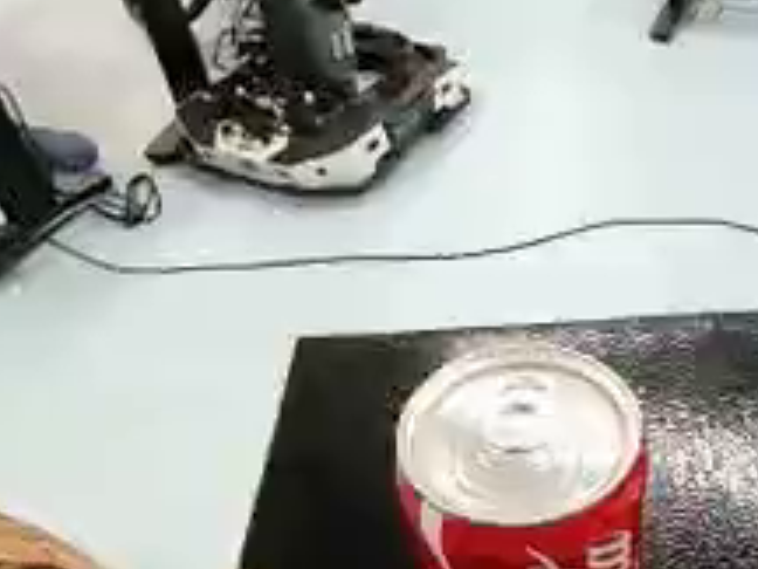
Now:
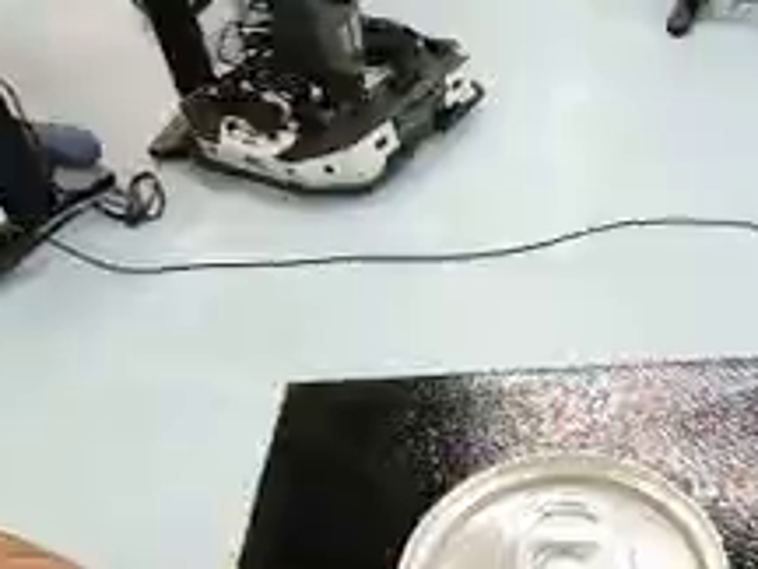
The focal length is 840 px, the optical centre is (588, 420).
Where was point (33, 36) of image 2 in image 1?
[31, 44]
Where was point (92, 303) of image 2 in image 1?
[92, 303]
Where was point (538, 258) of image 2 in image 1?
[525, 256]
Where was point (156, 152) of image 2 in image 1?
[152, 156]
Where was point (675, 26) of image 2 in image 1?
[658, 32]
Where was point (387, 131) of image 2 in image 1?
[378, 134]
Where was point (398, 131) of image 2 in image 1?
[388, 134]
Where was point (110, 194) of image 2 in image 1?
[108, 197]
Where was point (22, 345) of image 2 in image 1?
[24, 344]
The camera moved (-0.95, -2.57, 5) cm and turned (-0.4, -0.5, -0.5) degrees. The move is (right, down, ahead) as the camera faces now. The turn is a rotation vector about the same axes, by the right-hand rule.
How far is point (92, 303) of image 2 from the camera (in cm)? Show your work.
Match in image 1: (92, 303)
Lens distortion: small
Corrected for the turn = (92, 303) rotated by (0.4, 0.5, 0.5) degrees = (102, 293)
Shift in x = 102 − 92 = 10 px
Pixels from centre = 102 − 588 = -486 px
Depth = (focal length × move right − pixels from centre × move ahead) ÷ shift = (840 × (-0.95) − (-486) × 5) ÷ 10 = (-798 − (-2430)) ÷ 10 = 1632 ÷ 10 = 163.2 cm
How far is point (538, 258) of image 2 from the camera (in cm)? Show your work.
Match in image 1: (525, 256)
Lens distortion: small
Corrected for the turn = (525, 256) rotated by (0.4, 0.5, 0.5) degrees = (534, 249)
Shift in y = 249 − 258 = -9 px, too small to triangulate
Estimated depth ≈ 173.2 cm
